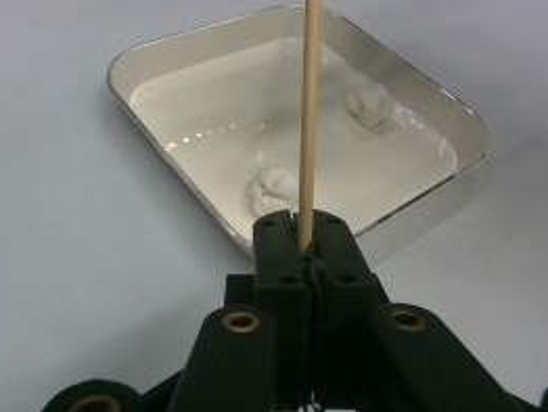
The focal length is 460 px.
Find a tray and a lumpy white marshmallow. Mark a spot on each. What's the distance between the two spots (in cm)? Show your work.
Tray: pixel (206, 84), depth ≈ 24.7 cm
Lumpy white marshmallow: pixel (369, 101), depth ≈ 23.8 cm
Difference in the image plane ≈ 8.7 cm
Depth difference = 24.7 − 23.8 = 0.9 cm
Distance = √(difference in the image plane² + depth difference²) = √(8.7² + 0.9²) = 8.7 cm
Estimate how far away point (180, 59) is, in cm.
24.8
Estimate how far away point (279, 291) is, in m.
0.078
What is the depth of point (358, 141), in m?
0.234
